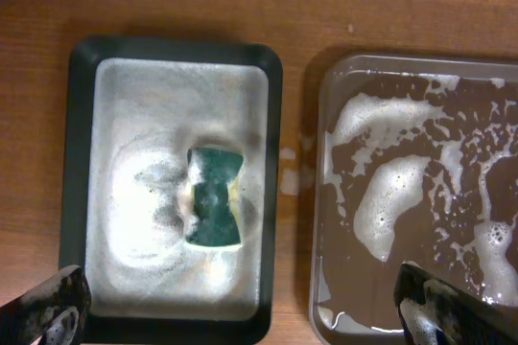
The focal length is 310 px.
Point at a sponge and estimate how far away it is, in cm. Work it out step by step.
Pixel: (215, 230)
Endpoints: (213, 246), (215, 149)
Apparent size = sqrt((215 - 213)**2 + (246 - 149)**2) = 97 px
Real size ~ 8.8 cm
Depth = focal length * real size / apparent size = 310 * 8.8 / 97 = 28.1 cm
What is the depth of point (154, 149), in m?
0.308
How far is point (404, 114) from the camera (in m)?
0.324
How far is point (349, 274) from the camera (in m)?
0.320
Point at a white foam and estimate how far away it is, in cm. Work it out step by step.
Pixel: (393, 193)
Endpoints: (364, 244), (415, 156)
Apparent size = sqrt((415 - 364)**2 + (244 - 156)**2) = 102 px
Real size ~ 10.7 cm
Depth = focal length * real size / apparent size = 310 * 10.7 / 102 = 32.5 cm
